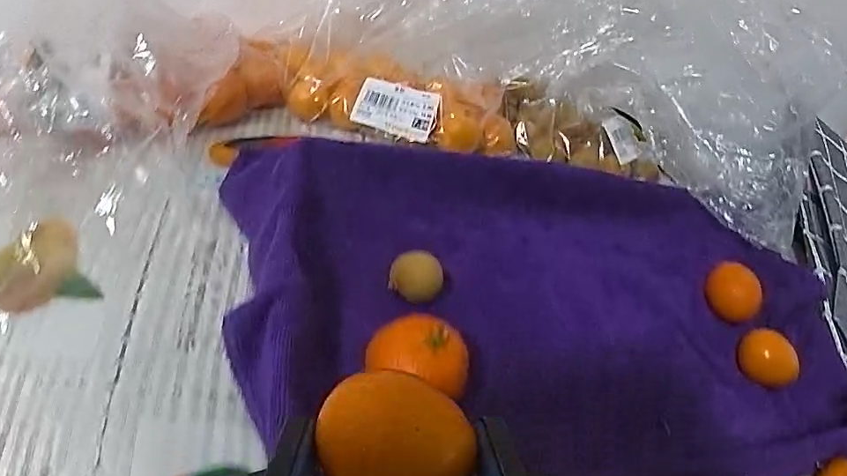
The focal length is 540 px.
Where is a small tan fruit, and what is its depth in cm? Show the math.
Pixel: (418, 272)
Edges: (389, 277), (444, 277)
Size in pixels = 444 - 389 = 55 px
Physical size ≈ 2.7 cm
Distance = focal length · physical size / size in pixels = 540 · 2.7 / 55 = 26.5 cm
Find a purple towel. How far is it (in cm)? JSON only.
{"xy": [560, 300], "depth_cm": 28.8}
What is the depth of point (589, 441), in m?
0.23
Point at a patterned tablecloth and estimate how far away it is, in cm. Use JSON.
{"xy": [6, 430], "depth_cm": 18.2}
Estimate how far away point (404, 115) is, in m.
0.36
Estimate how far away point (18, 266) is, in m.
0.23
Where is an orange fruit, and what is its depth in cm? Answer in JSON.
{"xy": [395, 445], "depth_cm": 10.3}
